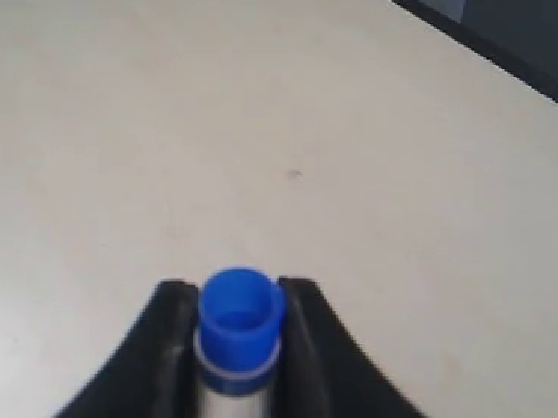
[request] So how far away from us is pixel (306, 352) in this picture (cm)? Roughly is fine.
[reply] 9 cm
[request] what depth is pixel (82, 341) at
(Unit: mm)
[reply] 333 mm
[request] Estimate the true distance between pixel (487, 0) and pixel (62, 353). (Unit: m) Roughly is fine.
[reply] 0.79 m
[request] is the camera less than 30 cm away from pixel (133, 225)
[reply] nope
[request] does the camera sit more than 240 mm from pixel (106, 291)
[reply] yep
